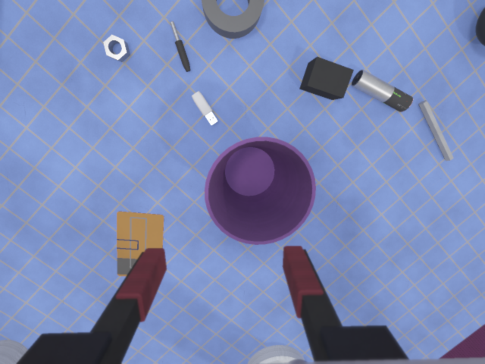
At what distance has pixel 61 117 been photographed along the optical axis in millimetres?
254

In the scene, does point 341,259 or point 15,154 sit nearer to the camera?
point 15,154

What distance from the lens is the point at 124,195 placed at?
27.9 cm

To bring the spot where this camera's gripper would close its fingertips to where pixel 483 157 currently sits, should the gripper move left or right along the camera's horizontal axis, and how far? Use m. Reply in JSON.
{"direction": "right", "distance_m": 0.307}

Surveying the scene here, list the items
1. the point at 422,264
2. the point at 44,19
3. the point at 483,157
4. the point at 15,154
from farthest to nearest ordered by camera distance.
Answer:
the point at 422,264, the point at 483,157, the point at 15,154, the point at 44,19

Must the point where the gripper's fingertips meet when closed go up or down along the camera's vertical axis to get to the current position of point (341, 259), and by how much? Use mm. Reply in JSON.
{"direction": "down", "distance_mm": 67}

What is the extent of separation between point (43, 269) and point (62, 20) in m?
0.277

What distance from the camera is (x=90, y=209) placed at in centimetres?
28.0

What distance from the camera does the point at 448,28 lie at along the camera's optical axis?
0.261m

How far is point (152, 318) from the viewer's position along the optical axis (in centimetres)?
32.2

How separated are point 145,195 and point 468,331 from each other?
0.510 metres

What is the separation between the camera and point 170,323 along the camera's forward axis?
0.325m

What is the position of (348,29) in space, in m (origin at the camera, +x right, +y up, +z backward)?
(0.111, 0.160, -0.254)

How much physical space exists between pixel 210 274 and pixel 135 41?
276mm

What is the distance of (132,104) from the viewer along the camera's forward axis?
0.256 metres

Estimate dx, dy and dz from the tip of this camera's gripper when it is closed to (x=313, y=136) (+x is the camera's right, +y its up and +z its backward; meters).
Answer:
(0.090, 0.088, -0.165)

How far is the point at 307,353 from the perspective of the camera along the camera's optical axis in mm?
355

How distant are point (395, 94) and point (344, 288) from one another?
25.0cm

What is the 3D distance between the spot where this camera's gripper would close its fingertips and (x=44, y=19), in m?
0.290

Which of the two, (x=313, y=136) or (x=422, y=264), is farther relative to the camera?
(x=422, y=264)

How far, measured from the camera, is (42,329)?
1.029 ft

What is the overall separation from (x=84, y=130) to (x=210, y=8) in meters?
0.178

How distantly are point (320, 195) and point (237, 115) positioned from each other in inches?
5.47

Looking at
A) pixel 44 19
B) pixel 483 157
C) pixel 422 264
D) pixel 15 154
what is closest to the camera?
pixel 44 19

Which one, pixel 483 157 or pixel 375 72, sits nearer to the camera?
pixel 375 72

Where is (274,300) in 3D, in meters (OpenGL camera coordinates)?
(0.044, -0.161, -0.328)

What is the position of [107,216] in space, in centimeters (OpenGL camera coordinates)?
(-15.8, -3.9, -28.3)
